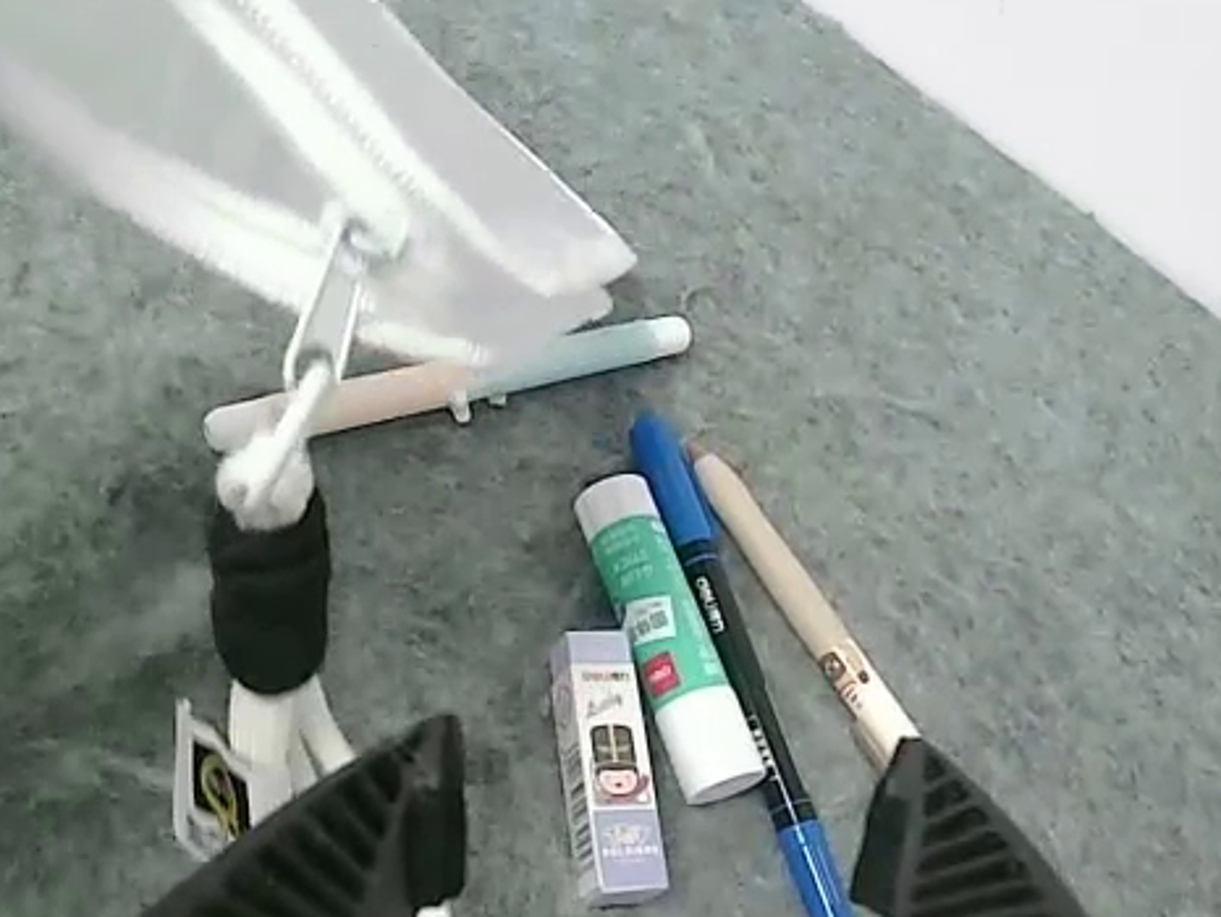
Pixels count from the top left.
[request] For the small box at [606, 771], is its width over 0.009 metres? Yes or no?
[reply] yes
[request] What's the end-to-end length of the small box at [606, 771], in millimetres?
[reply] 61 millimetres
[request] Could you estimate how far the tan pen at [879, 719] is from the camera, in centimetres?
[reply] 29.0 centimetres
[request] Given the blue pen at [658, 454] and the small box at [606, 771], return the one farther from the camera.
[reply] the blue pen
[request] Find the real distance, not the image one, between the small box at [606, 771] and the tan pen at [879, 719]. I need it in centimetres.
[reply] 7.6 centimetres
